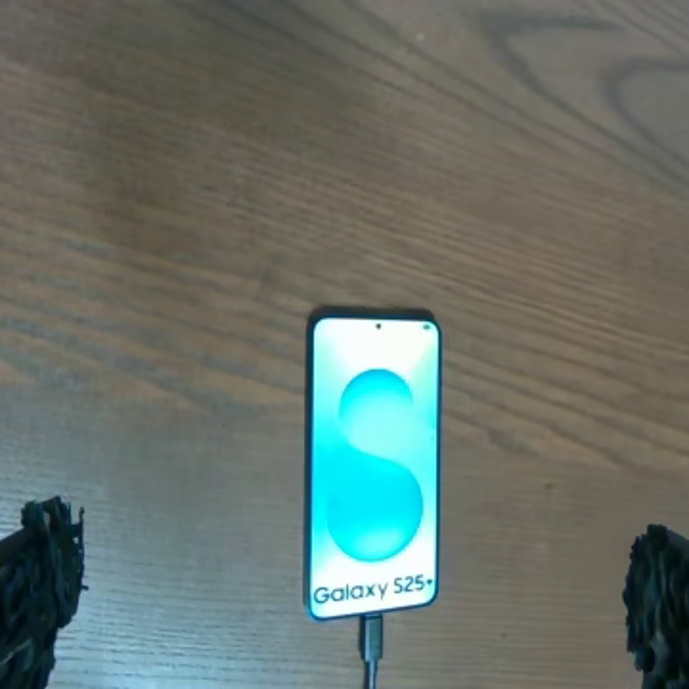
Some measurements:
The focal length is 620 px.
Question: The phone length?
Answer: 0.159 metres

